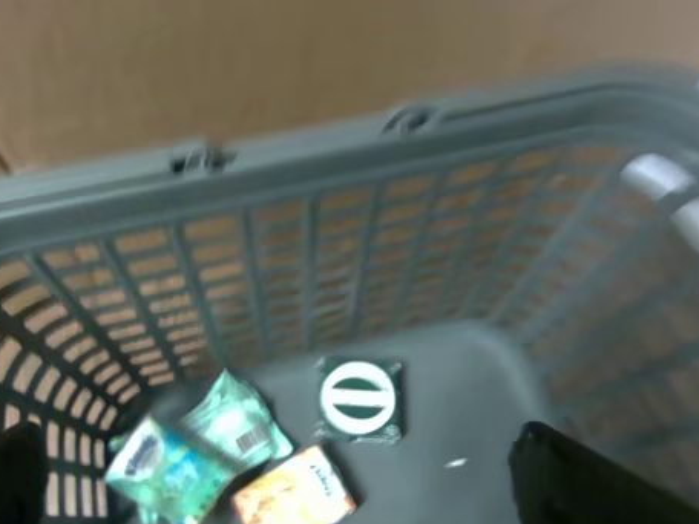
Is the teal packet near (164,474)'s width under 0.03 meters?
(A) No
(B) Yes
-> A
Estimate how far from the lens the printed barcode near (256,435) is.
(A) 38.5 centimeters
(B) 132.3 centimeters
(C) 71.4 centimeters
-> A
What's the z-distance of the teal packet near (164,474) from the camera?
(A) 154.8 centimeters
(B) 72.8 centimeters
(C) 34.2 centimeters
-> C
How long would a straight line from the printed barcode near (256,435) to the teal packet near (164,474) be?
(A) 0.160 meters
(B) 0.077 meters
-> B
